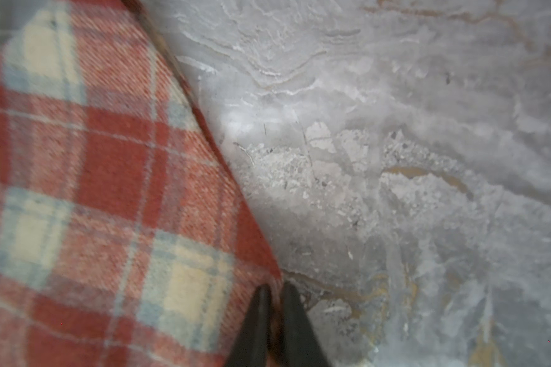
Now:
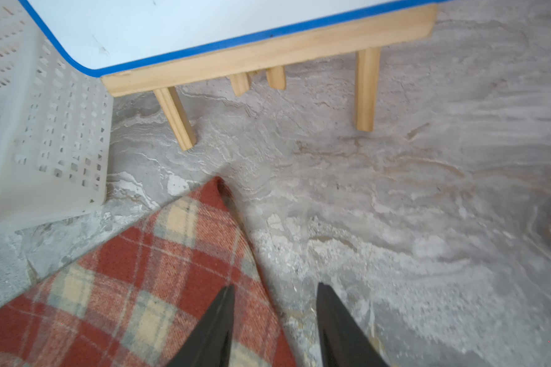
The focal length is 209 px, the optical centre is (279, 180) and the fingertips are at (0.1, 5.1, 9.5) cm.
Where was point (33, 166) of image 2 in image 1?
out of view
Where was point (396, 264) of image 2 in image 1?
[546, 226]
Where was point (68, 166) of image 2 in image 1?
out of view
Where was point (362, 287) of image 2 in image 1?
[476, 260]
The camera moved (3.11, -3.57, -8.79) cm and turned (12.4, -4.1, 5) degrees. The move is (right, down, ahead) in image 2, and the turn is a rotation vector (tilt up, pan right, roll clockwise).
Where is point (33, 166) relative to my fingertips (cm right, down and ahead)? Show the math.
In image 1: out of view, so can't triangulate
Depth ≈ 14.9 cm
Right of the camera ≈ -17.7 cm
Down from the camera ≈ -0.9 cm
From the fingertips = (right, down, depth) - fingertips = (-17.7, -0.9, 14.9) - (0.1, 5.1, 9.5) = (-17.8, -6.0, 5.4) cm
Between the fingers? no
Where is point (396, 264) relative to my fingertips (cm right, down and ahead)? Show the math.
In image 1: (546, 226)
Lens distortion: small
With the camera's turn undone = (546, 226) rotated by (-12.4, 4.1, -5) degrees = (616, 255)
Parallax in x = 616 - 396 = 220 px
Pixels from centre = 616 - 279 = 337 px
Depth = (focal length · move right - pixels from centre · move ahead) / parallax = (209 · 3.11 - 337 · (-8.79)) / 220 = (649.99 - (-2962.23)) / 220 = 3612.22 / 220 = 16.4 cm
Right of the camera ≈ 9.2 cm
Down from the camera ≈ 6.2 cm
From the fingertips = (right, down, depth) - fingertips = (9.2, 6.2, 16.4) - (0.1, 5.1, 9.5) = (9.1, 1.1, 6.9) cm
Between the fingers? no
